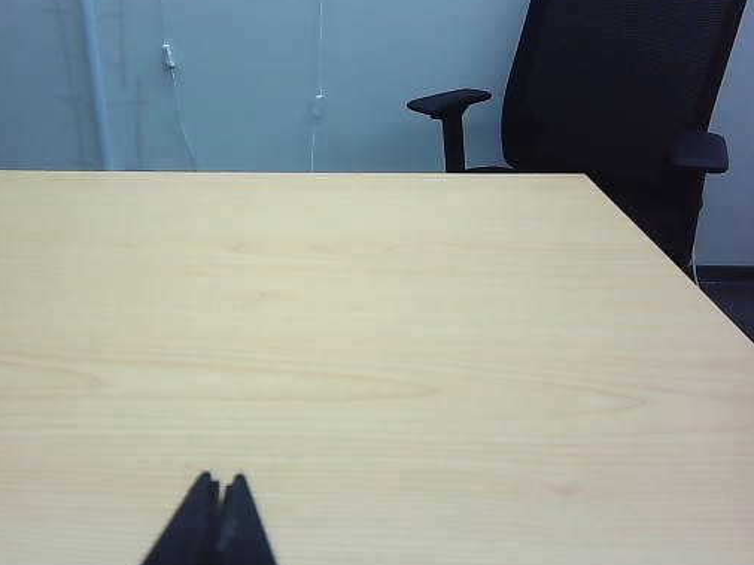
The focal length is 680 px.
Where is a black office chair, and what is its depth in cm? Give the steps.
Location: (631, 49)
Edges: (518, 51), (720, 79)
Span in the image = sqrt((720 - 518)^2 + (79 - 51)^2) = 204 px
Actual span: about 45.4 cm
Distance = focal length * actual span / span in the image = 680 * 45.4 / 204 = 151.3 cm
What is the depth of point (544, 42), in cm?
166.9
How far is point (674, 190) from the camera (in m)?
1.44
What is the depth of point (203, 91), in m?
1.98
